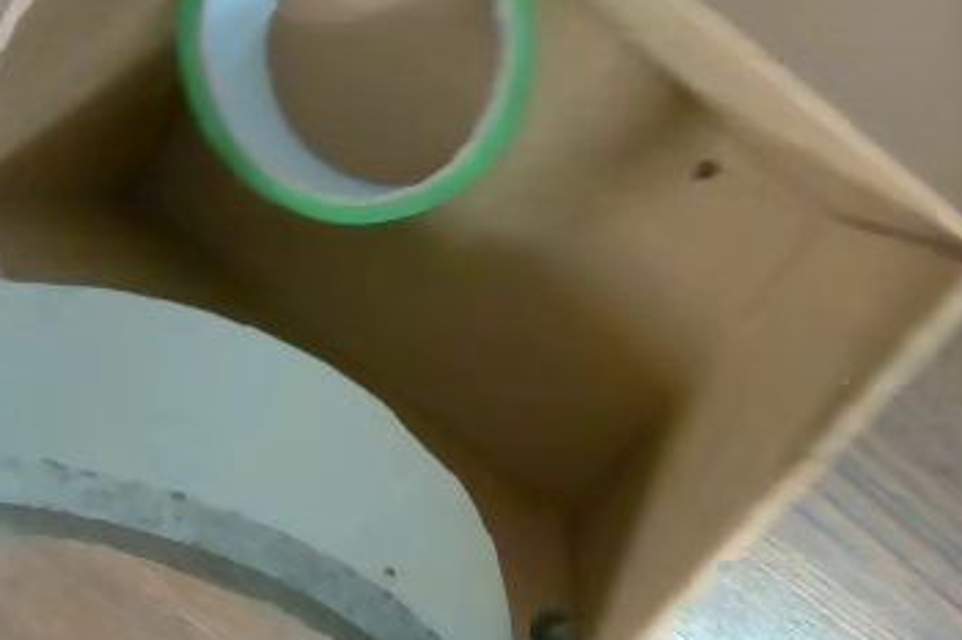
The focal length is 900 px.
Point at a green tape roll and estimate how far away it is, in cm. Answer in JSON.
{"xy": [226, 37], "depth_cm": 23.9}
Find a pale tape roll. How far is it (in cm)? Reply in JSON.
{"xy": [89, 432], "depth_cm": 6.4}
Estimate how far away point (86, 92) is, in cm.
22.2
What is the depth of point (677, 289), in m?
0.282
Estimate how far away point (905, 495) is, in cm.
29.4
